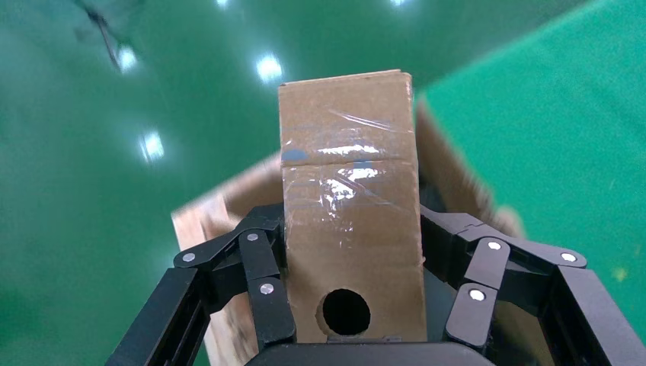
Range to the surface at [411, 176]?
Roughly 12.6 cm
